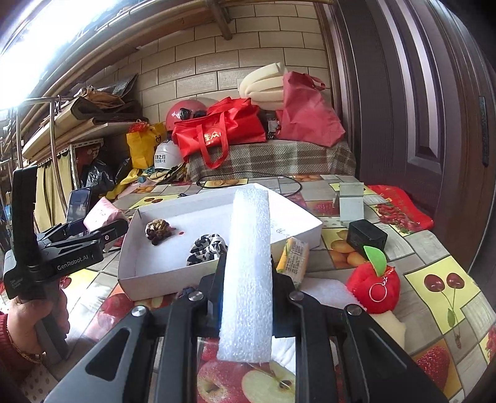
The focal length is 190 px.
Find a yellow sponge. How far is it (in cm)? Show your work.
Pixel: (294, 259)
Opposite edges: (280, 257), (307, 267)
Size in pixels = √((307 − 280)² + (267 − 257)²) = 29 px
Real size ≈ 2.8 cm
Depth = focal length × real size / size in pixels = 190 × 2.8 / 29 = 18.3 cm
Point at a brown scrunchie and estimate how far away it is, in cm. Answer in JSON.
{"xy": [158, 231], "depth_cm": 31.1}
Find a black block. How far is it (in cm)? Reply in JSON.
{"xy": [366, 236], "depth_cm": 22.6}
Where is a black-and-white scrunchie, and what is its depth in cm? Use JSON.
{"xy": [208, 248], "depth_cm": 23.3}
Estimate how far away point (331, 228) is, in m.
0.321
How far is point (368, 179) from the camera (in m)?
0.662
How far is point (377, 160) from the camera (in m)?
0.627
